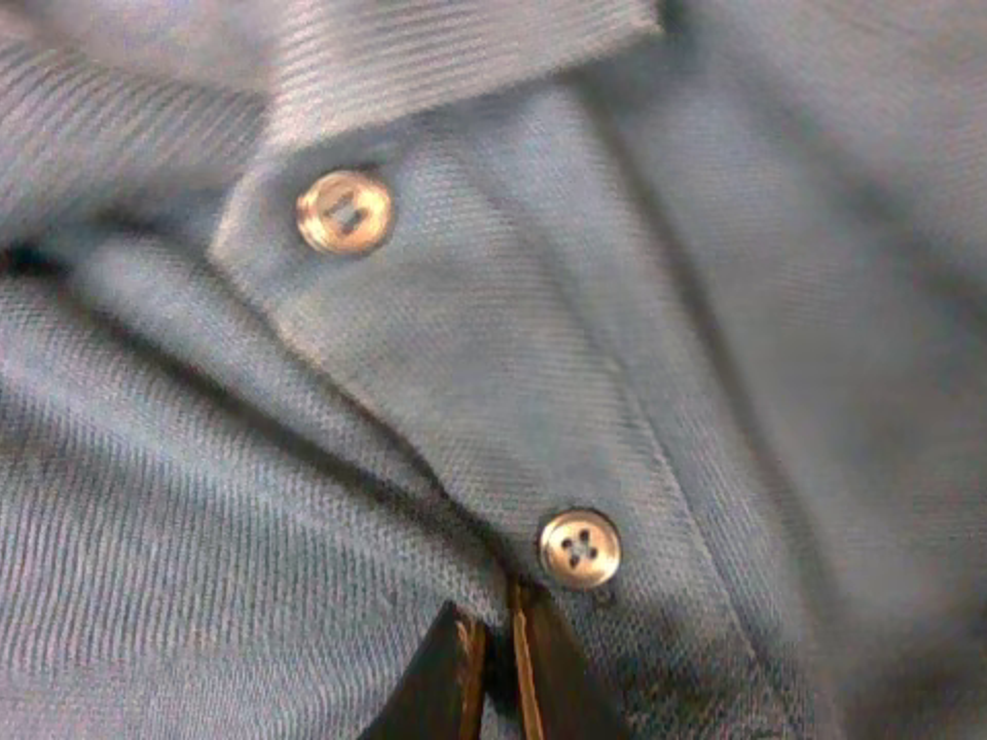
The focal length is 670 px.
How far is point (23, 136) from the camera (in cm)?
9.3
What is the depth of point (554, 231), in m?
0.114
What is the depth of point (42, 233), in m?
0.100
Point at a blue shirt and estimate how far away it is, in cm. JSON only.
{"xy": [476, 352], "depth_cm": 10.6}
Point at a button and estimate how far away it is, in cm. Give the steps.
Position in the image: (578, 545)
Edge pixels: (539, 550), (619, 550)
Apparent size = 619 − 539 = 80 px
True size ≈ 1.2 cm
Distance from the camera = focal length × true size / apparent size = 670 × 1.2 / 80 = 10.1 cm
